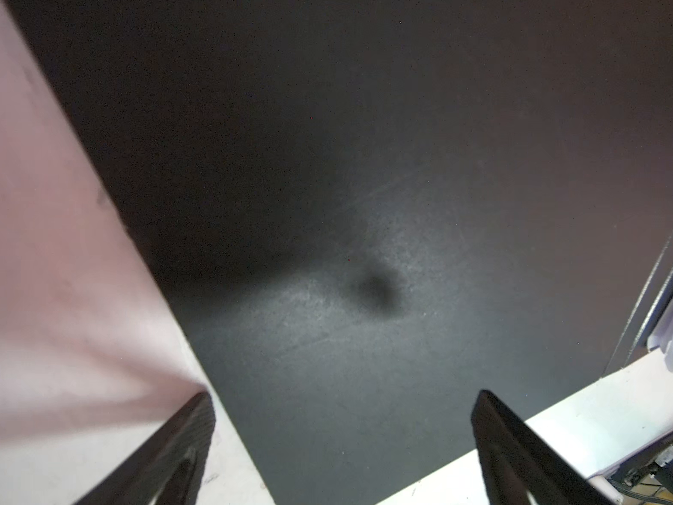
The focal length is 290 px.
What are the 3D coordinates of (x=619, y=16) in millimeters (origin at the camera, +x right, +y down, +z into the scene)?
(84, -66, 84)

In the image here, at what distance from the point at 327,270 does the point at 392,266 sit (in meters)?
0.023

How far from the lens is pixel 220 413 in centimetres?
10.1

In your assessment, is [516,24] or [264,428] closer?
[516,24]

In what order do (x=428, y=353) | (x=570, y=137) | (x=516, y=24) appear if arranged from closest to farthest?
(x=516, y=24) → (x=570, y=137) → (x=428, y=353)

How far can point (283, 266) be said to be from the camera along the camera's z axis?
8.4 centimetres

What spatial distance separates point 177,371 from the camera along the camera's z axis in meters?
0.087

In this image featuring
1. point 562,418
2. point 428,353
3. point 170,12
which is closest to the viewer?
point 170,12

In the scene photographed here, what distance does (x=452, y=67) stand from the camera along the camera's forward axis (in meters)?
0.074

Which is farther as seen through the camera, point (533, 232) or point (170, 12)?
point (533, 232)

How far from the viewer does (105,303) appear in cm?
7.2

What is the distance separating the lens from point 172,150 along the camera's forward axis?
0.062 metres

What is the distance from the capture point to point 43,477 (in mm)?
88

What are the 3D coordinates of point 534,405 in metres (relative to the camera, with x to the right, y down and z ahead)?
(0.134, 0.097, 0.195)

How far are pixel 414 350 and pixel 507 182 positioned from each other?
0.071m

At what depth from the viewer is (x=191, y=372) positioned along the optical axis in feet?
0.292

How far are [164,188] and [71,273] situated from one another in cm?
2.8

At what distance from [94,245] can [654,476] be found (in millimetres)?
747

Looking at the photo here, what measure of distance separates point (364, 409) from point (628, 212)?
14.7 centimetres

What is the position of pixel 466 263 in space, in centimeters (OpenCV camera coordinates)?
(5.0, 0.4, 10.9)

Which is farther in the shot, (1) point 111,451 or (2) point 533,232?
(2) point 533,232

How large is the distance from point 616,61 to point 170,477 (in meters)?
0.175

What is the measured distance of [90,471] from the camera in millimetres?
93
